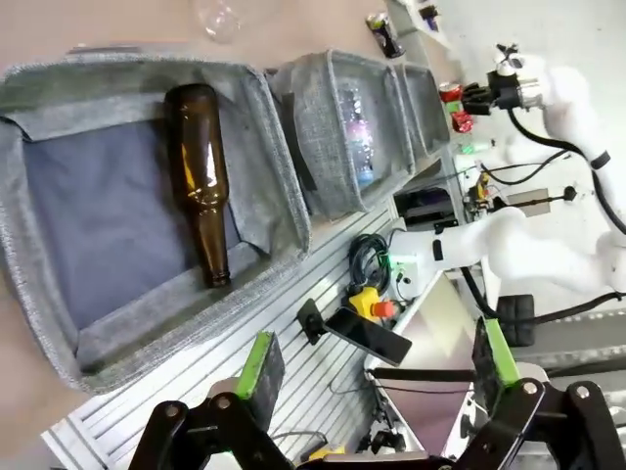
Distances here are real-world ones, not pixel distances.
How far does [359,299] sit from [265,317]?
250 millimetres

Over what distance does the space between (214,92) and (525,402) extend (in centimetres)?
35.8

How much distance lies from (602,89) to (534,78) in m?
2.575

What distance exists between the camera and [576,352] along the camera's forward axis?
8.705 feet

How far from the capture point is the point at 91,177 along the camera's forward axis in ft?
0.851

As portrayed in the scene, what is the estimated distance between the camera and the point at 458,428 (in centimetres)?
108.1

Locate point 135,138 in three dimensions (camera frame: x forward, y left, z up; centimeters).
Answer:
(29.7, 16.8, 9.6)

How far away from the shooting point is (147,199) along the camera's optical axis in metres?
0.304

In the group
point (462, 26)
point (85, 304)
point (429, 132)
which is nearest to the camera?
point (85, 304)

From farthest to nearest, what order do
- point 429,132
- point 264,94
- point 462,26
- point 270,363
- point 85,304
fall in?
1. point 462,26
2. point 429,132
3. point 264,94
4. point 85,304
5. point 270,363

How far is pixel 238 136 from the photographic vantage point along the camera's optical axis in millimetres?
385

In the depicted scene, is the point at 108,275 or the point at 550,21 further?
the point at 550,21

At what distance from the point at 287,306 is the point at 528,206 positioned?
216.6 cm

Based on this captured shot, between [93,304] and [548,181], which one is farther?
[548,181]

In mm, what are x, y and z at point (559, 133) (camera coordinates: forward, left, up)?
(619, -539, 233)

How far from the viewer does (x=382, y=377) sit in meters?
0.651

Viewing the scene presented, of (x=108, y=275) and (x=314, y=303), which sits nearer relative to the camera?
(x=108, y=275)

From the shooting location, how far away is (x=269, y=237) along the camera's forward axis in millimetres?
400

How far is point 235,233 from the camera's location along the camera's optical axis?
381 mm

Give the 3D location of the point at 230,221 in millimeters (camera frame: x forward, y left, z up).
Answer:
(376, 90, 20)

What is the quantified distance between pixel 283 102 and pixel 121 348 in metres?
0.333

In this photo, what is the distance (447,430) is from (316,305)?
1.850 feet

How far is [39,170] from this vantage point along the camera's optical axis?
0.724 ft
